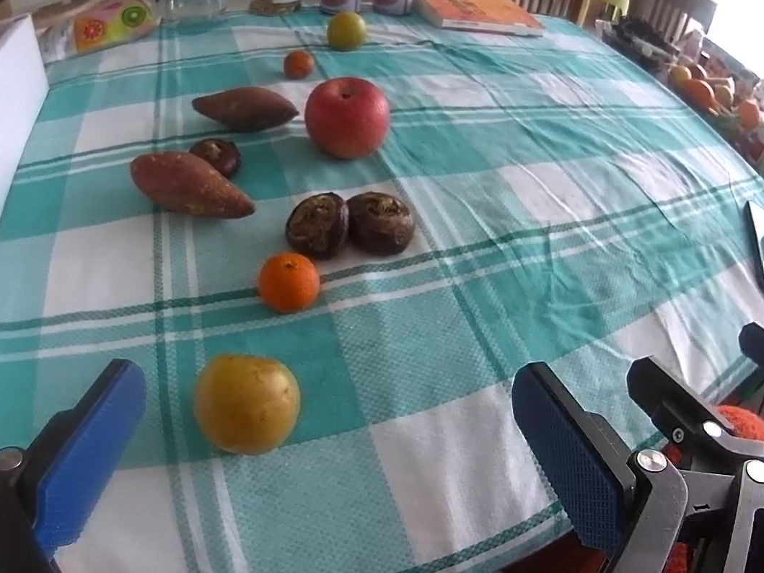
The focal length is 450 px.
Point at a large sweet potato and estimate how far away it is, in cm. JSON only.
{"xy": [185, 184], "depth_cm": 27.7}
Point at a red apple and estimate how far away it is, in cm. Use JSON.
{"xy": [345, 112], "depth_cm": 31.7}
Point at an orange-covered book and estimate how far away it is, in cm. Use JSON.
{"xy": [446, 8], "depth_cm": 61.0}
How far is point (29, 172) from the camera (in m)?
0.327
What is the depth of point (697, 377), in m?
0.220
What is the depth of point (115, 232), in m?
0.285
